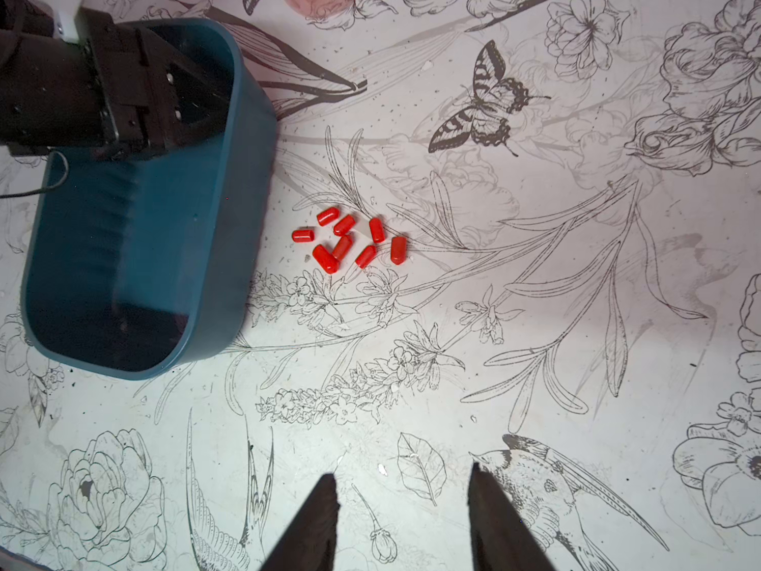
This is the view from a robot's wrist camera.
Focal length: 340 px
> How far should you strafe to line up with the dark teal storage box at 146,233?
left: 245mm
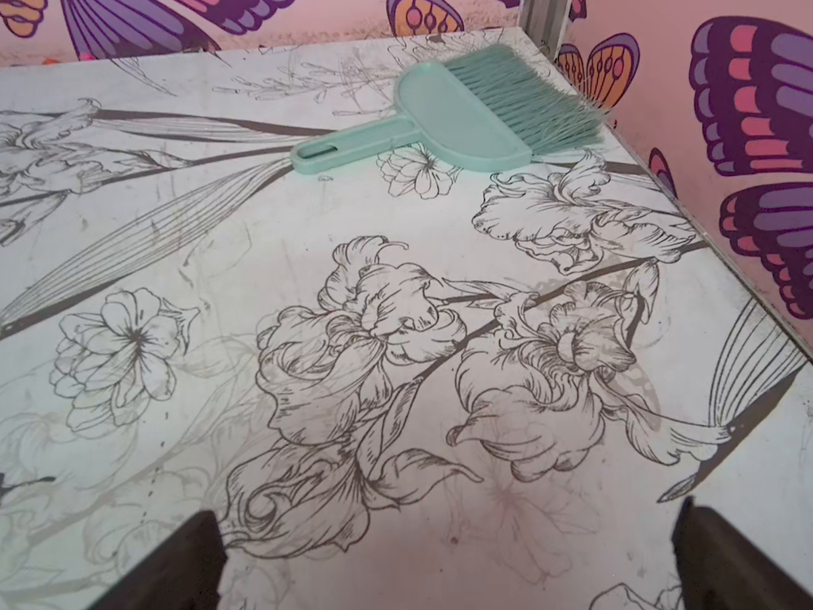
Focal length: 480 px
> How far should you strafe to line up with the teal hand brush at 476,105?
right: 13mm
